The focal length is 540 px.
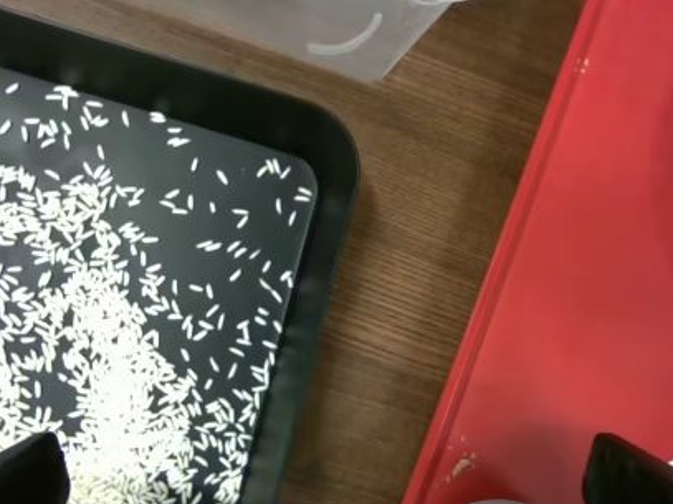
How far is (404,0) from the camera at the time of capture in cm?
16.3

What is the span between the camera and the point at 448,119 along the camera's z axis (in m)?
0.254

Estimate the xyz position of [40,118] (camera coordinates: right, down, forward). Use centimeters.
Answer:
(-12.1, -5.5, 21.9)

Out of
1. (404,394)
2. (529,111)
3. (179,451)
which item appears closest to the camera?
(179,451)

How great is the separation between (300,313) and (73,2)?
0.536 feet

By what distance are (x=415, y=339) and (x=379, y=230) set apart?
0.052 m

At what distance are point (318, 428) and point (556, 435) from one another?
113 millimetres

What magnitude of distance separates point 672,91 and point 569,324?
13.0cm

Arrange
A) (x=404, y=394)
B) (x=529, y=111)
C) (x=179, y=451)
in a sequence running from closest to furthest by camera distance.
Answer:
(x=179, y=451) → (x=404, y=394) → (x=529, y=111)

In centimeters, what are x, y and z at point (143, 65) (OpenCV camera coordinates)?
(-7.0, -6.8, 19.6)

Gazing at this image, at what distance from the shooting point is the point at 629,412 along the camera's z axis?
0.839 feet

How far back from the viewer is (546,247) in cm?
25.5

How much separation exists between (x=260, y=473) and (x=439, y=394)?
0.086 meters

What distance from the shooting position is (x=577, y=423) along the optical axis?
251 millimetres

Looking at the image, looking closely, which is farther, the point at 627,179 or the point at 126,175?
the point at 627,179

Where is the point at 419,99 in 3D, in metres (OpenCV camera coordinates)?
(0.038, -0.070, 0.252)

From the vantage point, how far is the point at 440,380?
0.244 meters

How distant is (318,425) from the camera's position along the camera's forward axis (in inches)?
9.18

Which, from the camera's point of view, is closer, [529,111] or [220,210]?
[220,210]

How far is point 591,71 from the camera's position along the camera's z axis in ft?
0.869

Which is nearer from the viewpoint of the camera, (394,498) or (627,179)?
(394,498)

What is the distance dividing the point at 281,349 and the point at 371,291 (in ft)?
0.155

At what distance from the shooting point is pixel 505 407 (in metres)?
0.246
